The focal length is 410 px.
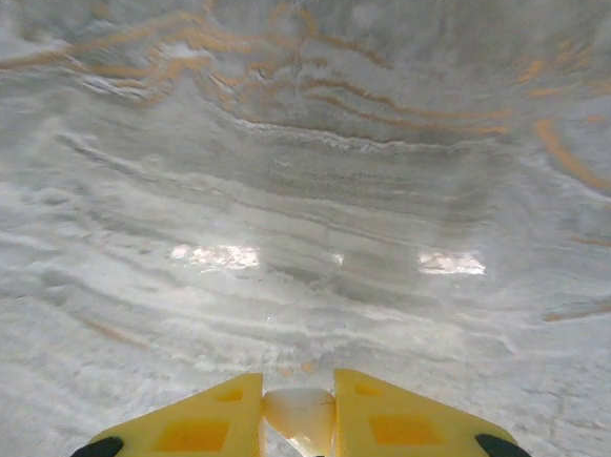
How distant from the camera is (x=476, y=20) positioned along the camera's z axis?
8.0 cm

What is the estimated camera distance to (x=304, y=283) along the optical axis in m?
0.110

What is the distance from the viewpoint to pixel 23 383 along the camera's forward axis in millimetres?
141

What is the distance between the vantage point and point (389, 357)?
0.117 metres

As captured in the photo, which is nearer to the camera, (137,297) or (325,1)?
(325,1)

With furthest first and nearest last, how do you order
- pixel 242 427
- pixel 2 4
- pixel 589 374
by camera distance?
pixel 589 374
pixel 2 4
pixel 242 427

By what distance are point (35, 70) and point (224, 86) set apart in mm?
46

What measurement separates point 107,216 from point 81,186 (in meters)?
0.010

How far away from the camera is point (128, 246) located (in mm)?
111

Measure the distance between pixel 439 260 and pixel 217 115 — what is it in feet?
0.208

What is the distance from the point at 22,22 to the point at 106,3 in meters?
0.021

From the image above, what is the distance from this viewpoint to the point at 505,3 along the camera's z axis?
7.8 cm

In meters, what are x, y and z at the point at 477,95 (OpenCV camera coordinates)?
(0.035, -0.027, 0.086)

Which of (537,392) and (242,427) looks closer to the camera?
(242,427)

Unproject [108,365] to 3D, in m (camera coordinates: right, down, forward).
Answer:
(-0.065, 0.045, 0.132)

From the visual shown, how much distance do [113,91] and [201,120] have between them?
22 mm

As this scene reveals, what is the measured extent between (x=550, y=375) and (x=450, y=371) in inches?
1.04

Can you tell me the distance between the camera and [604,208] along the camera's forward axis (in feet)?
0.302

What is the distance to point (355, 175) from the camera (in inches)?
3.77

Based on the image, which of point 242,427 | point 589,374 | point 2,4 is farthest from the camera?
point 589,374

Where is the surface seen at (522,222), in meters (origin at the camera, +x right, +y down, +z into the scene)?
(0.050, -0.001, 0.096)

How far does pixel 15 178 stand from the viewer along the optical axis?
0.351ft

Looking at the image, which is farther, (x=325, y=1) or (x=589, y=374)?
(x=589, y=374)
